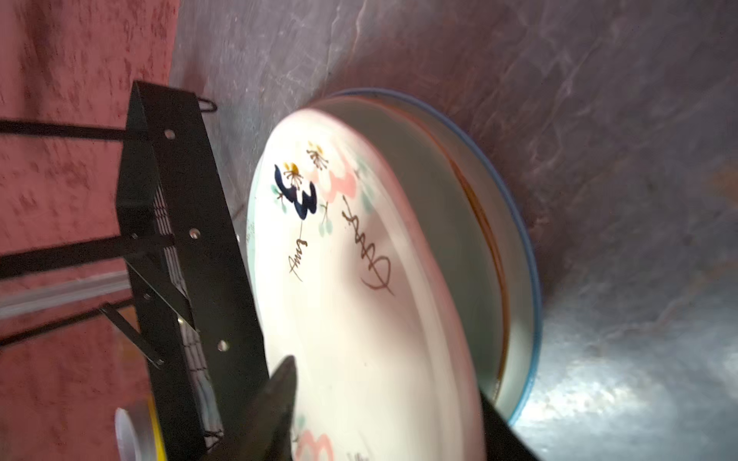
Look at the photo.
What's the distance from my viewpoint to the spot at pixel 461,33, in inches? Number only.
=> 4.8
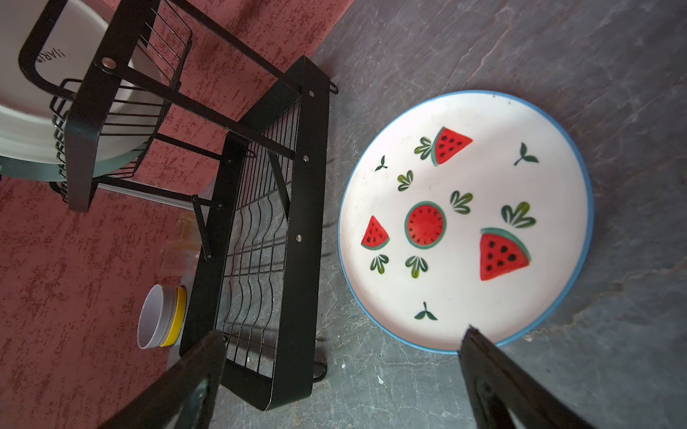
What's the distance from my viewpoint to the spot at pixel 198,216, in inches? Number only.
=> 17.6
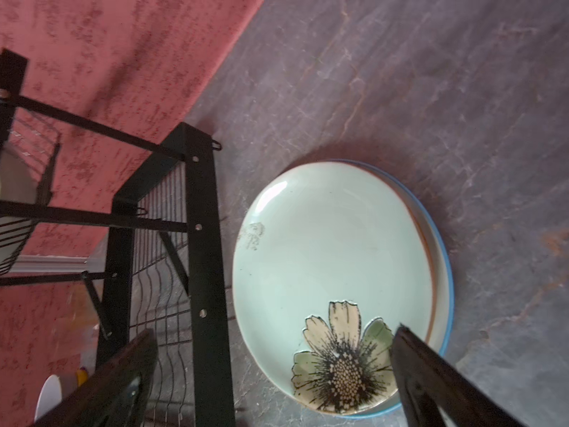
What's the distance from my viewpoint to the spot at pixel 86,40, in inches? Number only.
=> 13.8
